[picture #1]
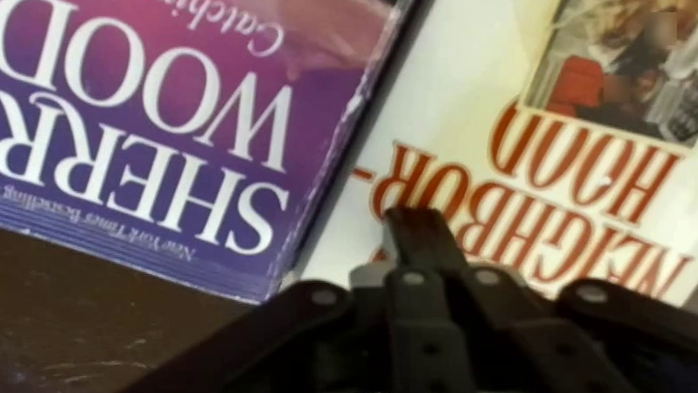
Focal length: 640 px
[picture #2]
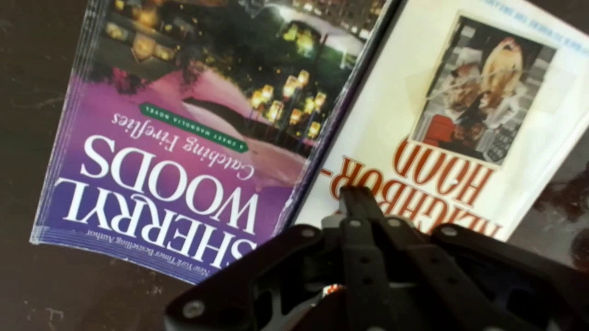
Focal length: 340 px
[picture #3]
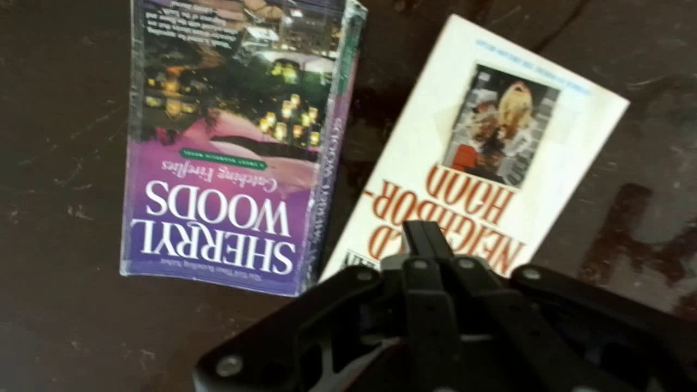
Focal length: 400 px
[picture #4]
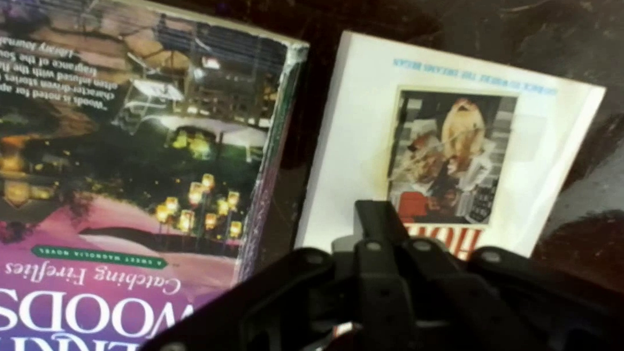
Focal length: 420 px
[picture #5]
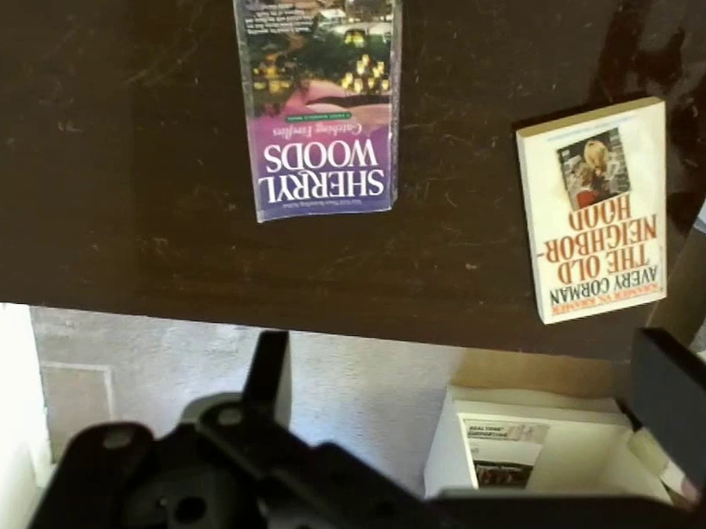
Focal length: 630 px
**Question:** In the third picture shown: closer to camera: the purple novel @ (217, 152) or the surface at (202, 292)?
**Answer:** Going with the purple novel @ (217, 152).

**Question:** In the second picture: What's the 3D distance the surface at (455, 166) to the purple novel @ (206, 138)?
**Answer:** Straight line: 13.2 cm.

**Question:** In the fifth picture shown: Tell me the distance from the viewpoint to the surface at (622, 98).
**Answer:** Roughly 48.0 cm.

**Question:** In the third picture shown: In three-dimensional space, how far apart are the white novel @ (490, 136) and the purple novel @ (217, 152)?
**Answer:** About 15.0 cm, straight-line.

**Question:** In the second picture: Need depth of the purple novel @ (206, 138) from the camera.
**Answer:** About 17.9 cm from the camera.

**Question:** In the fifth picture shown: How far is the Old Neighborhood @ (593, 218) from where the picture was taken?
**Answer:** Estimated at 51.7 cm.

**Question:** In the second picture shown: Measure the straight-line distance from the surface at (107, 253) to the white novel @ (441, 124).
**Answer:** About 20.4 cm apart.

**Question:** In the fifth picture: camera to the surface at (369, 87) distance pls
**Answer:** Depth: 44.7 cm.

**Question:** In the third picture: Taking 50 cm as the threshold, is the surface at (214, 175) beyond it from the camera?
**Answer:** No

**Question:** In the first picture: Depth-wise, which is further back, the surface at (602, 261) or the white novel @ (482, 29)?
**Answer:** The surface at (602, 261) sits farther back.

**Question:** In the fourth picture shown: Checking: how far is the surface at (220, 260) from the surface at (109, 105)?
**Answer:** Roughly 7.4 cm in a straight line.

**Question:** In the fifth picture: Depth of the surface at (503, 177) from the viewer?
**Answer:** The depth is 51.4 cm.

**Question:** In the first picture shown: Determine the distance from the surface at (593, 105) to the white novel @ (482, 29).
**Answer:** The distance is about 3.6 cm.

